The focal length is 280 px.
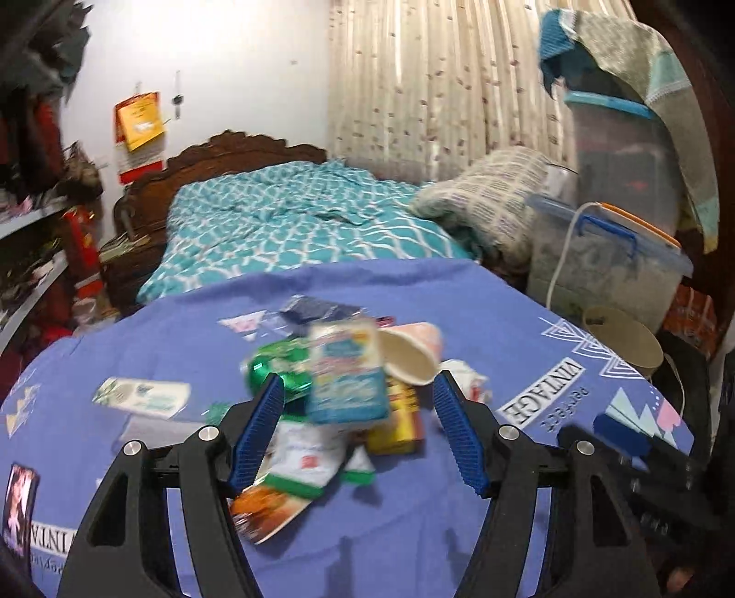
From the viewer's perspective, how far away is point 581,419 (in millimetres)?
229

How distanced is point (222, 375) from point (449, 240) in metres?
0.712

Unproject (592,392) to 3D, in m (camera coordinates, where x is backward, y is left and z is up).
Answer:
(-0.259, -0.298, -0.107)

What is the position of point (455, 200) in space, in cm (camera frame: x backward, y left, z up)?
(-71.6, -26.5, 30.1)

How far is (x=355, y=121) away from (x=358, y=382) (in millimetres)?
2302

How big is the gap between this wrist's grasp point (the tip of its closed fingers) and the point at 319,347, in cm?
11.3

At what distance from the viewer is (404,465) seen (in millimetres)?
217

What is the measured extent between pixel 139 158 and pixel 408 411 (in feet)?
7.713

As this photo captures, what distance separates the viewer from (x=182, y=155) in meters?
1.567

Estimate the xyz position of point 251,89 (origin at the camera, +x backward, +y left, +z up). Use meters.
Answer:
(-1.630, 0.870, 1.757)

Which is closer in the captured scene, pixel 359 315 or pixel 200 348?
pixel 359 315

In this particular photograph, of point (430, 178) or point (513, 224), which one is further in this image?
point (430, 178)

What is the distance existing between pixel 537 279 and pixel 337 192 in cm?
129.5

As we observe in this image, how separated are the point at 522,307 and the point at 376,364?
370 millimetres

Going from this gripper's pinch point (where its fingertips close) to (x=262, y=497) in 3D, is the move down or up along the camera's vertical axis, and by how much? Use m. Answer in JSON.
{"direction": "down", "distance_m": 0.106}

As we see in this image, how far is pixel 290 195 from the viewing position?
1704 millimetres

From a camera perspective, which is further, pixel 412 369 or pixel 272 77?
pixel 272 77

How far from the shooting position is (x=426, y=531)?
16.0cm

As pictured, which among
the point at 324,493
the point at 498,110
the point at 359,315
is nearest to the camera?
the point at 324,493

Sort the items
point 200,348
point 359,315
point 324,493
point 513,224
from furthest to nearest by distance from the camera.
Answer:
point 513,224 → point 200,348 → point 359,315 → point 324,493

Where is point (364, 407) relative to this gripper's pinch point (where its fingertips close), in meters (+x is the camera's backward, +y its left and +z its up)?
(-0.073, -0.004, -0.039)

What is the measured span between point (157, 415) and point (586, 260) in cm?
79.3

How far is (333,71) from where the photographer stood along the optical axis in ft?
6.025

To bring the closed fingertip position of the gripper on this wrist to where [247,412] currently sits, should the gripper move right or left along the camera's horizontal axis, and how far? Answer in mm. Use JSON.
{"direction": "left", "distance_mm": 38}

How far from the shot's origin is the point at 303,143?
2.124 m

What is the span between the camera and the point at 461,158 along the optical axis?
134.7cm

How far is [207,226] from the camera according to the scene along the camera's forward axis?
1024mm
